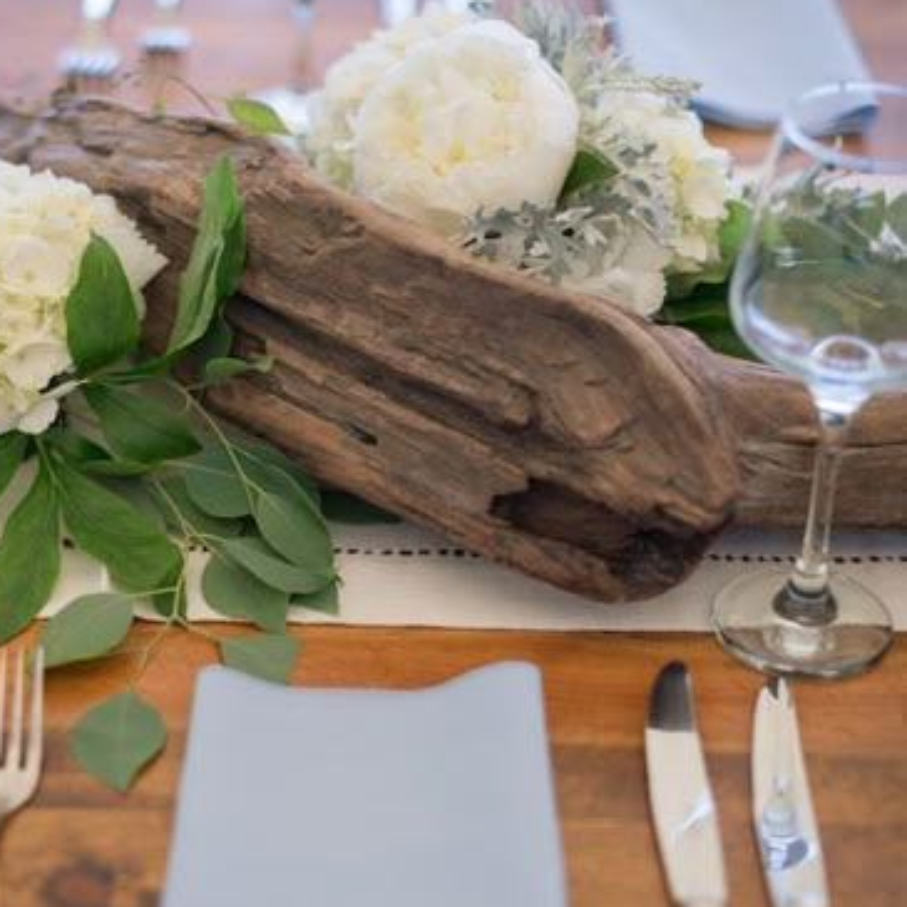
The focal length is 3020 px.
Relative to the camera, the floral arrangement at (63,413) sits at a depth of 1.38 metres.
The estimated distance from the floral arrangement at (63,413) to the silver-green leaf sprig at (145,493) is 0.05 metres.
